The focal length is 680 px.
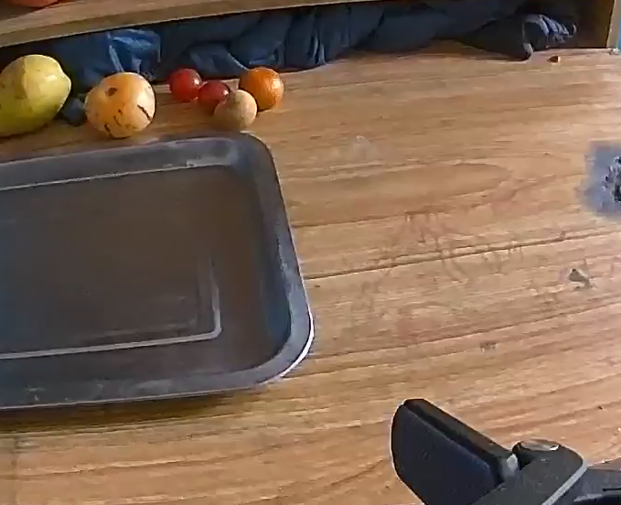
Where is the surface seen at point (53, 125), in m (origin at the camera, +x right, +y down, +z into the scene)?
(-0.185, -0.093, 0.468)

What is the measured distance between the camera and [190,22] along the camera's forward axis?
48.1 cm

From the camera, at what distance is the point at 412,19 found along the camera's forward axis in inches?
20.54

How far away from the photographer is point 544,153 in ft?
1.440

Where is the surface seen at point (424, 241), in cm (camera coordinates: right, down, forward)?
(6.4, -0.6, 38.0)

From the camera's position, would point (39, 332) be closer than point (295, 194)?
Yes

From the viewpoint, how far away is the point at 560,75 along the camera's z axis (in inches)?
20.18

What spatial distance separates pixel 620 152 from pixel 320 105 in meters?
0.218

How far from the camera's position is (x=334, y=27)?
19.92 inches

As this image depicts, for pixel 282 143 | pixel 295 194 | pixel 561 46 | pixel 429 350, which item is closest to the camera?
pixel 429 350

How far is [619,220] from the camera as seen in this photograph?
15.36 inches

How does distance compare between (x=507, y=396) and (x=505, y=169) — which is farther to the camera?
(x=505, y=169)

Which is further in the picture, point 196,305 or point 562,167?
point 562,167

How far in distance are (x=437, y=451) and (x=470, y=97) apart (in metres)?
0.413

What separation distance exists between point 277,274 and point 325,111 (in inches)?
6.78

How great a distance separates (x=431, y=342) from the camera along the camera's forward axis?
329 millimetres

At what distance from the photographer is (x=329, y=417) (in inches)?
11.80

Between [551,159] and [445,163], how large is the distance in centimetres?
7.5

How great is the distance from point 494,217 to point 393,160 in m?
0.078

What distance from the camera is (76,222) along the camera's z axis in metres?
0.390

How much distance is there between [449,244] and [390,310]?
2.39 inches

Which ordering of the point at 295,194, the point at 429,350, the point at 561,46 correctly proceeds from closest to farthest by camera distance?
the point at 429,350 → the point at 295,194 → the point at 561,46

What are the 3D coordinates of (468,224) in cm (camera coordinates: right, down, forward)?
(9.2, -1.6, 38.9)
